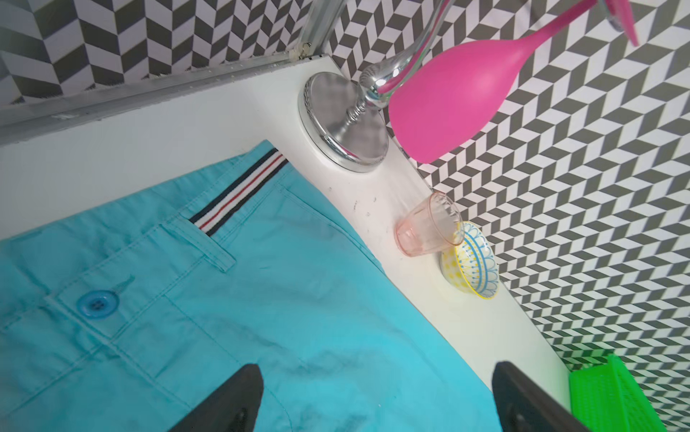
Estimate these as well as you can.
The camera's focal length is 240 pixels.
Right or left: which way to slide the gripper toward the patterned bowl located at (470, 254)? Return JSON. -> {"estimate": "right"}
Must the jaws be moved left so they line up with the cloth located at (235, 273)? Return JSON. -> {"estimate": true}
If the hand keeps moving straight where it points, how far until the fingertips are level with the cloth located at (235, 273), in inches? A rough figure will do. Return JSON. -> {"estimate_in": 5}
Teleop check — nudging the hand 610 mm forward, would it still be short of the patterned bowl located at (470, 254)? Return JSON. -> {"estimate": false}
